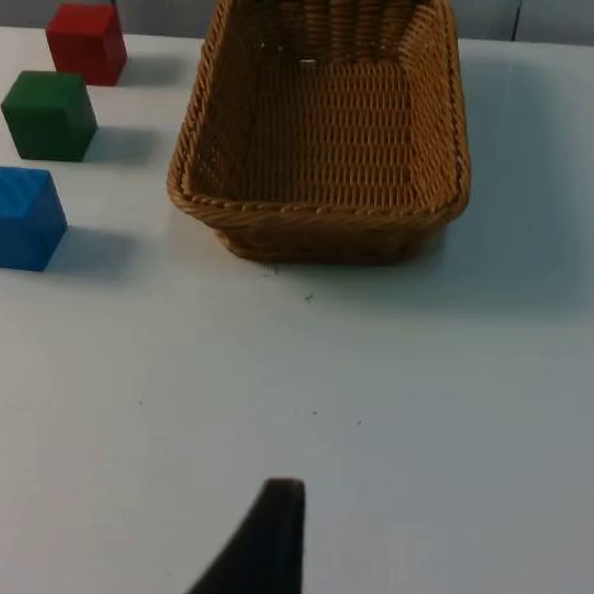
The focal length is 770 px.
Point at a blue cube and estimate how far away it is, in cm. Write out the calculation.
Location: (8, 213)
Edges: (5, 268), (13, 168)
Span in pixels = √((13 - 5)² + (268 - 168)²) = 100 px
True span ≈ 6.8 cm
Depth = focal length · true span / span in pixels = 770 · 6.8 / 100 = 52.4 cm
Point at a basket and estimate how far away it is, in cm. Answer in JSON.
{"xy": [321, 153], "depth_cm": 61.6}
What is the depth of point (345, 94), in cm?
66.9
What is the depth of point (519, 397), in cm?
47.0
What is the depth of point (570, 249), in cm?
55.3
